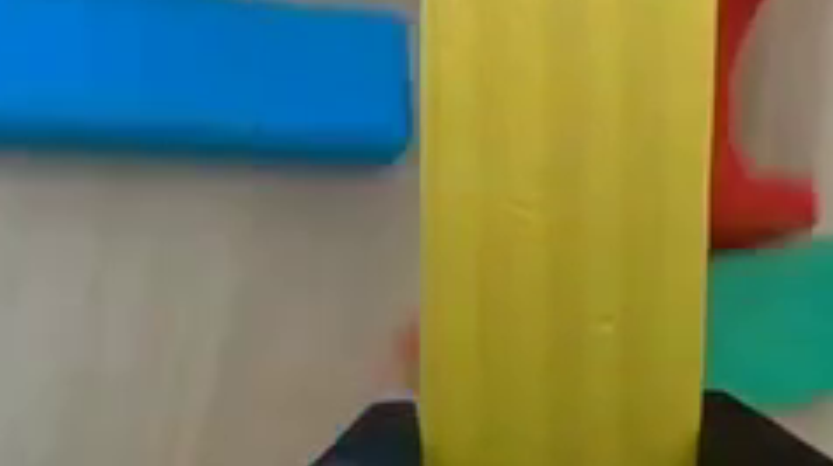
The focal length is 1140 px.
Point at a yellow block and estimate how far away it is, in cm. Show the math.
Pixel: (565, 317)
Opposite edges: (417, 335), (704, 340)
Size in the image = √((704 − 417)² + (340 − 335)²) = 287 px
Actual size ≈ 2.3 cm
Distance from the camera = focal length × actual size ÷ size in the image = 1140 × 2.3 ÷ 287 = 9.1 cm
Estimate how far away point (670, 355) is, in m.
0.093
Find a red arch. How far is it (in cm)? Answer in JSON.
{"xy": [740, 197], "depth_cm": 20.4}
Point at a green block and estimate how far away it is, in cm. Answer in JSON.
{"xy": [817, 317], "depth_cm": 21.5}
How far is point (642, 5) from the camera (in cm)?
9.0
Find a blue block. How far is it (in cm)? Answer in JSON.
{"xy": [176, 75], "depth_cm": 18.1}
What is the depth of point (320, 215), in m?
0.202
